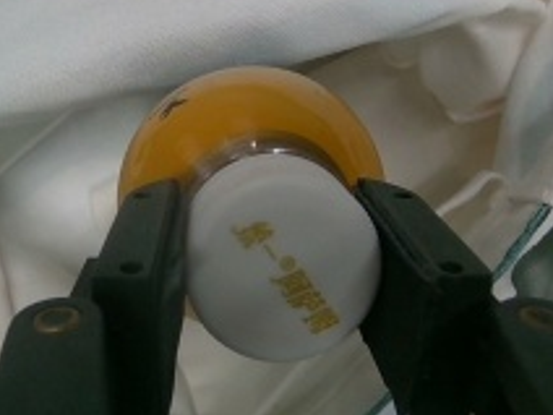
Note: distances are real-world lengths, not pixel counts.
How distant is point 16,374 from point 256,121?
7.0cm

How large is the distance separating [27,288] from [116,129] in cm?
7.4

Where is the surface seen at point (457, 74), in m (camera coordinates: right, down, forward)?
(0.059, -0.044, 0.193)

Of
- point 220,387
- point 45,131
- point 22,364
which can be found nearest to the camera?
point 22,364

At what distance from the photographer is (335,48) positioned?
6.06 inches

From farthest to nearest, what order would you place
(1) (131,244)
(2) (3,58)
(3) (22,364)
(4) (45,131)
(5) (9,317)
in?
(4) (45,131) → (5) (9,317) → (2) (3,58) → (1) (131,244) → (3) (22,364)

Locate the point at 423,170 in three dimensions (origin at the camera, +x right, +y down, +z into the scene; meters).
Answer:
(0.063, -0.016, 0.255)

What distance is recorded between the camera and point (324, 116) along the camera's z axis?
12.1 centimetres

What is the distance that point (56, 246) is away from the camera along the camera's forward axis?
0.24 m

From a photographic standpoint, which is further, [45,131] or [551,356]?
[45,131]

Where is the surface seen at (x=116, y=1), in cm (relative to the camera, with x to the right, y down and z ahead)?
(-4.1, -5.3, 14.0)

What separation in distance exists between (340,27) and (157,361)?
0.343 feet

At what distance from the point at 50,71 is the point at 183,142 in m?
0.05

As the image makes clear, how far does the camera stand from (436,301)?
0.251 ft

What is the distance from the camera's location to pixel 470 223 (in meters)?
0.18

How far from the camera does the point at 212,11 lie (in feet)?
0.46

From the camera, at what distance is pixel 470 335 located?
0.08m

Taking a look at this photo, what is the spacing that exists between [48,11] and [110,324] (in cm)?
10.3

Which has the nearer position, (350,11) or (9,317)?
(350,11)

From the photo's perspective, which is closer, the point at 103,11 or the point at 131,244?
the point at 131,244

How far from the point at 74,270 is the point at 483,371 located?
0.20m

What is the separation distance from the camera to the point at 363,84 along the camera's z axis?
0.24 meters

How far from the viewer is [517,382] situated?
0.07m
